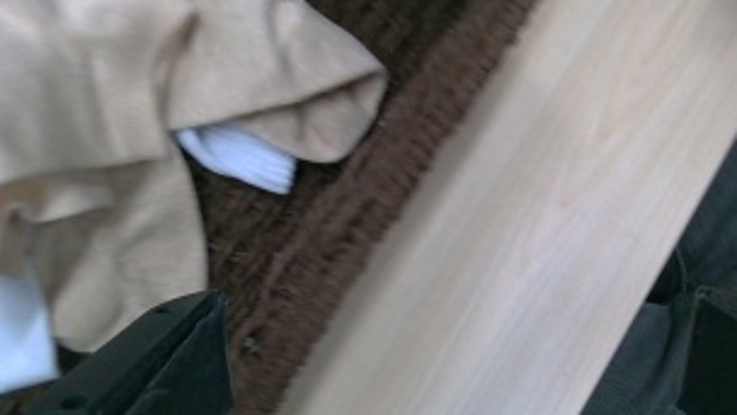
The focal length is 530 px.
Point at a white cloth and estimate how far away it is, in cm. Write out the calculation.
Pixel: (224, 146)
Opposite edges: (179, 131), (291, 171)
Apparent size = √((291 − 179)² + (171 − 131)²) = 119 px
True size ≈ 4.6 cm
Distance = focal length × true size ÷ apparent size = 530 × 4.6 ÷ 119 = 20.5 cm
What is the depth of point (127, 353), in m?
0.07
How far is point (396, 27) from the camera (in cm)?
24.0
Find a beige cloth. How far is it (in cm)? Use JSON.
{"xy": [49, 78], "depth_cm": 16.9}
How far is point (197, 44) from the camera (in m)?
0.20
